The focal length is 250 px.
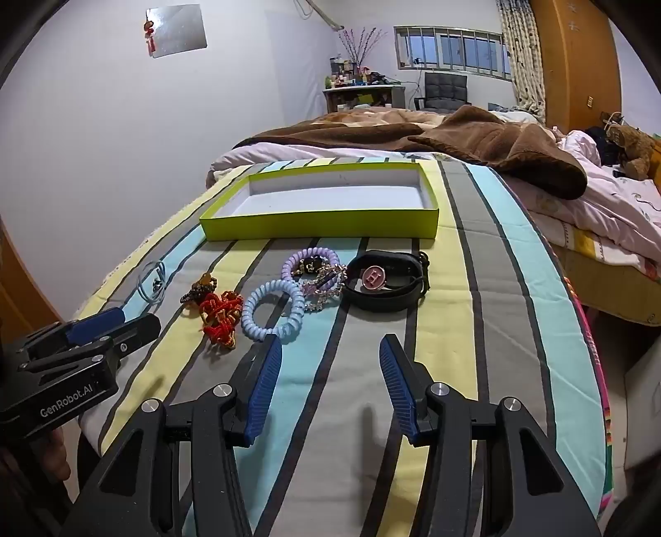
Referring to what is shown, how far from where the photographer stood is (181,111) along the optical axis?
101.6 centimetres

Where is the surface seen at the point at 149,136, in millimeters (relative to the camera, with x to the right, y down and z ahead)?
(-931, -735, 921)

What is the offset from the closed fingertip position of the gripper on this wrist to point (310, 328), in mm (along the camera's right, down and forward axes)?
(-14, 0, 52)

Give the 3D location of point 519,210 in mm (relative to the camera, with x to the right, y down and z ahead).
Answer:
(250, -89, 255)

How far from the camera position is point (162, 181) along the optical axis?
1.098m

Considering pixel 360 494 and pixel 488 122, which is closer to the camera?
pixel 360 494

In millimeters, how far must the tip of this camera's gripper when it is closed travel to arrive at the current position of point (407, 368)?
50

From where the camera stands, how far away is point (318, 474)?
0.340ft

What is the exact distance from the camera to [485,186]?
0.325m

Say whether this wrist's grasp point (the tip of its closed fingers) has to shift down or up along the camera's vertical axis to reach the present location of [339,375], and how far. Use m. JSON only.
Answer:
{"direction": "down", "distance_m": 0.024}

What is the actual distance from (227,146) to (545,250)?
1.701 m

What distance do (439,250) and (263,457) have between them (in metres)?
0.222

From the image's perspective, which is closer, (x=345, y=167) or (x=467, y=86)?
(x=345, y=167)

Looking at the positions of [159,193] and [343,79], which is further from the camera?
[343,79]

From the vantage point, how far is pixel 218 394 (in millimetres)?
73

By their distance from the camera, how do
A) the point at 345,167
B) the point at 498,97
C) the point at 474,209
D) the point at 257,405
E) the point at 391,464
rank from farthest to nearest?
the point at 498,97 > the point at 345,167 > the point at 474,209 > the point at 391,464 > the point at 257,405

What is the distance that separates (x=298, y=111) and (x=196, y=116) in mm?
1036

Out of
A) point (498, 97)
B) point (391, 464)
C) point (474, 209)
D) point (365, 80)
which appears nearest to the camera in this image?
point (391, 464)

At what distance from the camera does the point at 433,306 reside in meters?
0.179

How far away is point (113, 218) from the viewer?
901 millimetres

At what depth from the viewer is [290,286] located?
19.5cm

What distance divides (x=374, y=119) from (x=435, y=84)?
161.4cm

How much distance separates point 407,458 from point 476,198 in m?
0.326

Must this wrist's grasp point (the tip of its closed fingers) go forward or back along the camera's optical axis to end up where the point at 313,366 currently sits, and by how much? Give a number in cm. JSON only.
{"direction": "forward", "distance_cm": 2.8}

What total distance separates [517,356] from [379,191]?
0.890ft

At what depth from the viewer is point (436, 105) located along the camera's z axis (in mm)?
1873

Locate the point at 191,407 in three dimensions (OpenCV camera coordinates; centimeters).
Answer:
(-4.7, 4.4, 6.9)
